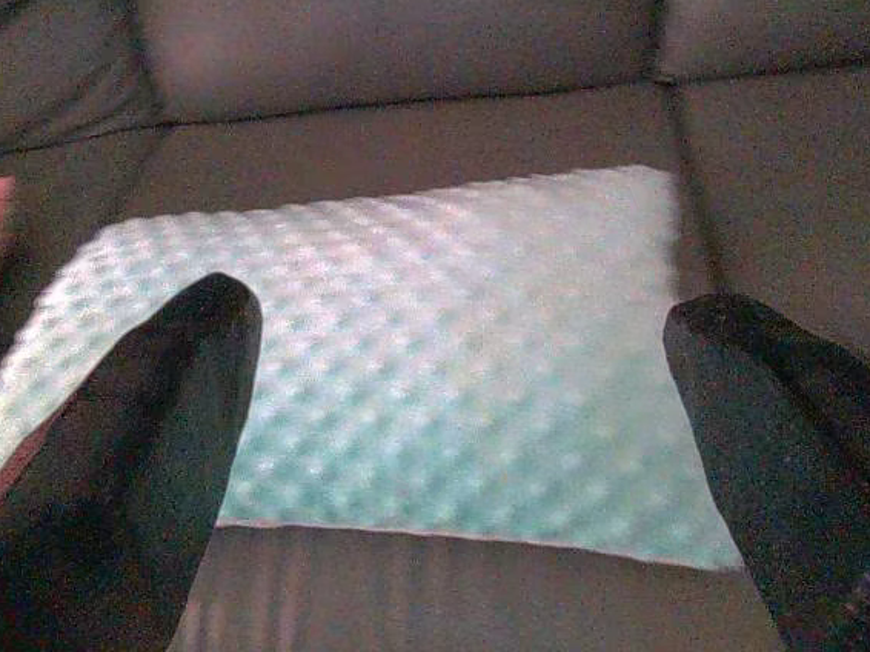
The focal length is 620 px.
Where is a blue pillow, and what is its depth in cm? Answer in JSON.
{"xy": [395, 377], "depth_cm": 30.7}
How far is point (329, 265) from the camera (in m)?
0.360
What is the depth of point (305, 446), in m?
0.310
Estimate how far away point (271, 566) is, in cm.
34.9
